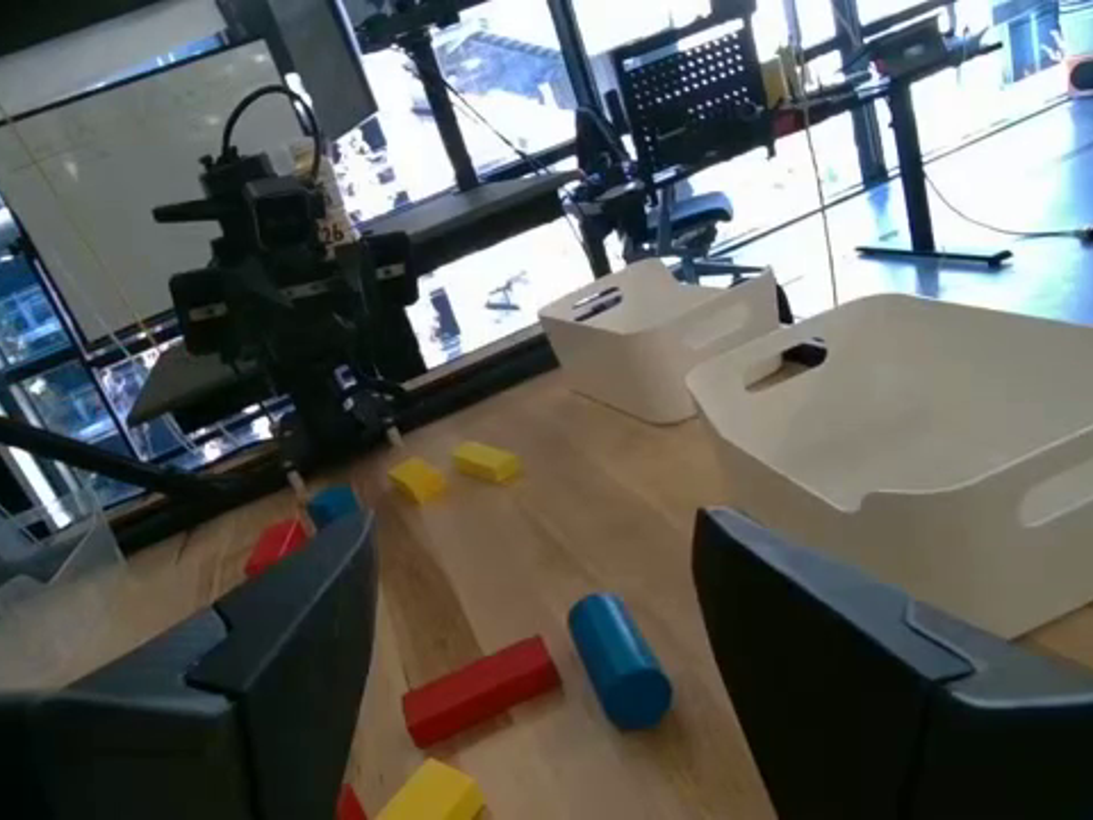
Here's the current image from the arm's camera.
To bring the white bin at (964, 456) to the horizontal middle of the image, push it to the left.
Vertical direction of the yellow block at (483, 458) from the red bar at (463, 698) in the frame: up
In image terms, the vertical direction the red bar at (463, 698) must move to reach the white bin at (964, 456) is up.
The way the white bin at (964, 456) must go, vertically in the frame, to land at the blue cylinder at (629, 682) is down.
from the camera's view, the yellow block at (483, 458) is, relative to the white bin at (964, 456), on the left.
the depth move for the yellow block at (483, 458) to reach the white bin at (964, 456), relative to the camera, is closer
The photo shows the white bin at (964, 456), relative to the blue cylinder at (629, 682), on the right.
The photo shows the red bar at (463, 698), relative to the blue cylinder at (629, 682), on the left.
